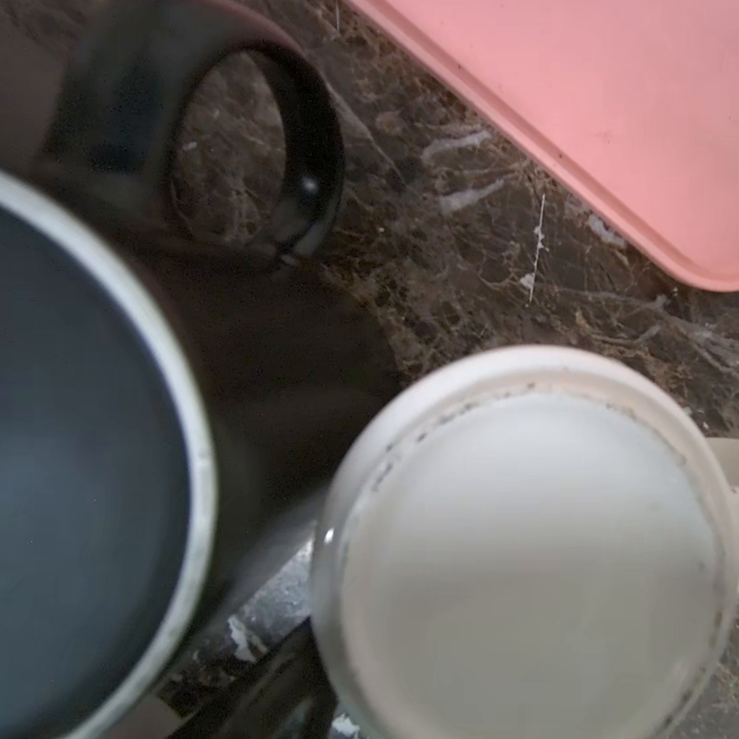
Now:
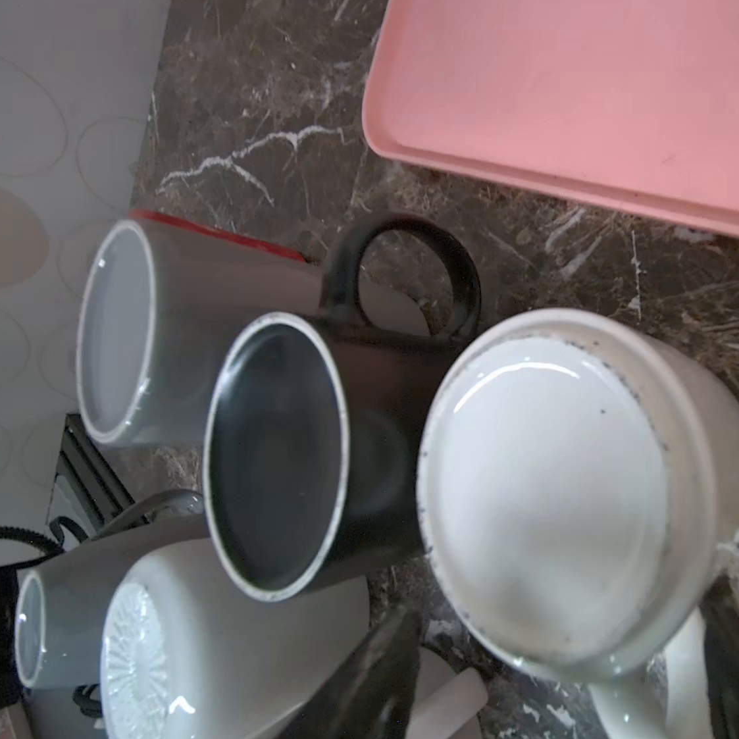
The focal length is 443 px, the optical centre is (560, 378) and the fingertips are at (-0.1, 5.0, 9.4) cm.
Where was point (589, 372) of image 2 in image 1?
[640, 444]
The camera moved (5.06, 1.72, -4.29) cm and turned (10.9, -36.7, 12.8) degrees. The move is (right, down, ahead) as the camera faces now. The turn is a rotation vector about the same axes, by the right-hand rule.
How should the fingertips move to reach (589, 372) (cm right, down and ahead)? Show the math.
In image 1: (640, 444)
Lens distortion: small
With the camera's turn undone = (640, 444) rotated by (-10.9, 36.7, -12.8) degrees = (1089, 516)
Parallax in x = 1089 − 589 = 500 px
Pixels from centre = 1089 − 560 = 529 px
Depth = (focal length × move right − pixels from centre × move ahead) / parallax = (443 × 5.06 − 529 × (-4.29)) / 500 = (2241.58 − (-2269.41)) / 500 = 4510.99 / 500 = 9.0 cm
Right of the camera = (x − centre x) × depth / focal length = (589 − 560) × 9.0 / 443 = 0.6 cm
Down from the camera = (y − centre y) × depth / focal length = (372 − 378) × 9.0 / 443 = -0.1 cm
From the fingertips = (right, down, depth) − fingertips = (0.6, -0.1, 9.0) − (-0.1, 5.0, 9.4) = (0.7, -5.1, -0.4) cm
If I closed now, would that point be between the fingertips? no
